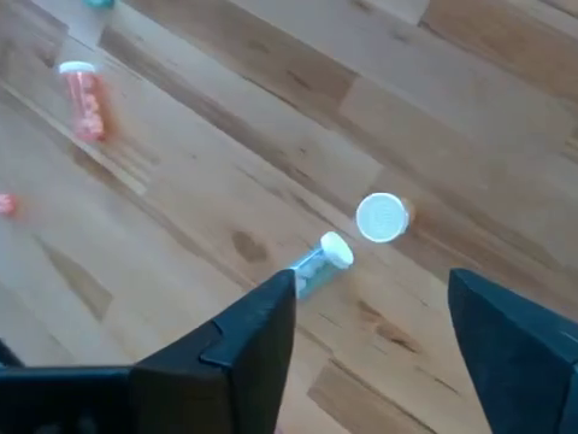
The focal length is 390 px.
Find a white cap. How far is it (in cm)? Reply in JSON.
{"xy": [383, 217], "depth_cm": 20.8}
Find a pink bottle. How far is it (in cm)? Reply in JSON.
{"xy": [77, 71], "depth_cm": 33.2}
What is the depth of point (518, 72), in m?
0.241
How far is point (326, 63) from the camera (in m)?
0.280
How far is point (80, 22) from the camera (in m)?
0.353
